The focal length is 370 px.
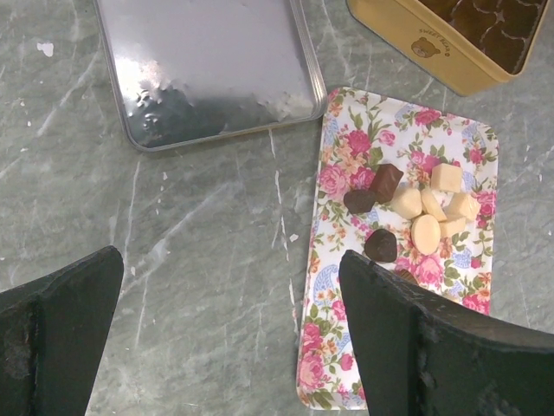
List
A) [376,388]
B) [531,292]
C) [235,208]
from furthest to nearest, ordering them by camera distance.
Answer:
[531,292], [235,208], [376,388]

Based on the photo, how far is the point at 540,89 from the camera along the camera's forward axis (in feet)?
1.581

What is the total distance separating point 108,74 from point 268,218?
0.600ft

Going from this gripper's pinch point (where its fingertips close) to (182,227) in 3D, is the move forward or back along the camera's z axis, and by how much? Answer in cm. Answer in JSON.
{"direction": "forward", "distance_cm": 16.4}

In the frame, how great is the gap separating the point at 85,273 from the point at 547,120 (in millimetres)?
553

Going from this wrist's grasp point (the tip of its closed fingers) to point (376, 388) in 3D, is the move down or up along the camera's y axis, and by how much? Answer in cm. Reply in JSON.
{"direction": "down", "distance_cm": 3.4}

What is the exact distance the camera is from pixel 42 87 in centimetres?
27.7

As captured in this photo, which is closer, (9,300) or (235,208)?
(9,300)

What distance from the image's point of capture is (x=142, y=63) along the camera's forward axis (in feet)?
1.003

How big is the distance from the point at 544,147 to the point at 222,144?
0.400 m

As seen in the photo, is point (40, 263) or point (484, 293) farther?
point (484, 293)

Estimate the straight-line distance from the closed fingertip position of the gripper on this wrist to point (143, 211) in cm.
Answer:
17.9

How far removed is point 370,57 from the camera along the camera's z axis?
39.2 centimetres

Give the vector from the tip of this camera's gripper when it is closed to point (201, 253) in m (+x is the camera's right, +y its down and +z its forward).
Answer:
(-0.046, 0.021, 0.169)

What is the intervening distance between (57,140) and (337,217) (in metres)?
0.253

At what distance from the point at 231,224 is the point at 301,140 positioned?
104mm

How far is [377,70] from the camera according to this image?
1.295ft

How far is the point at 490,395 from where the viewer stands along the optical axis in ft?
0.205

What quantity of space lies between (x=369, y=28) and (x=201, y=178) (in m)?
0.231

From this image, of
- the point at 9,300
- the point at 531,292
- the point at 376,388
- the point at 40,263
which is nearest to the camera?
the point at 9,300

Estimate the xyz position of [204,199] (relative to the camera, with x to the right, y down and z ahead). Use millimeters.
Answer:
(-63, -7, 321)

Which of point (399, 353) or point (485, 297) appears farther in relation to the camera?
point (485, 297)

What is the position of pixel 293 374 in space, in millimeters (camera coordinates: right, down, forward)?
(14, 153, 343)

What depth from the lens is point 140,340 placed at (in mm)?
295

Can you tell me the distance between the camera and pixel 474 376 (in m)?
0.065

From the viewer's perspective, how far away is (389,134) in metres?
0.392

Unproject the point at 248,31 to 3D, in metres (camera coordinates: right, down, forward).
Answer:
(-0.027, -0.162, 0.343)
